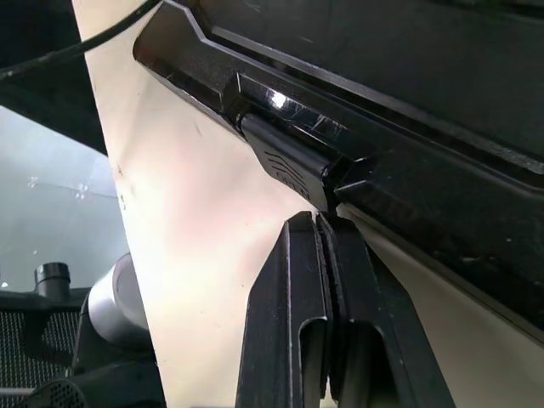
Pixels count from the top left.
### Which is farther from the spot the photo was taken from, the surface at (175, 138) or the surface at (353, 65)?
The surface at (175, 138)

### Which object lies further away from the lens, the surface at (218, 246) or the surface at (341, 354)?
The surface at (218, 246)

### Report the depth value at the surface at (32, 373).
368 mm

### How far is the surface at (221, 69) from me, looking through this camera?
102 mm

### camera to the surface at (239, 86) distance pls
96 mm

